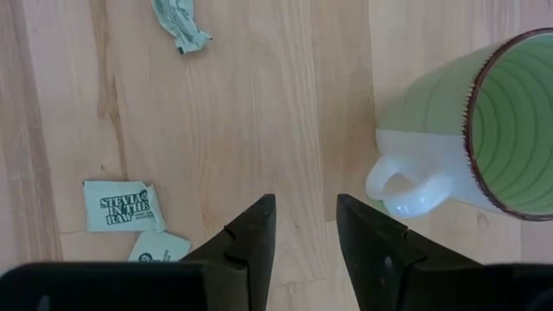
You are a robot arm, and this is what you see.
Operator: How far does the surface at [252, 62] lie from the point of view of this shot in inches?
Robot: Roughly 7.9 inches.
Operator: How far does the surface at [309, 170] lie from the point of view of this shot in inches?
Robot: Roughly 8.5 inches.
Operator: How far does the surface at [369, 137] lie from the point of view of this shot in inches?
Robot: Roughly 8.8 inches.
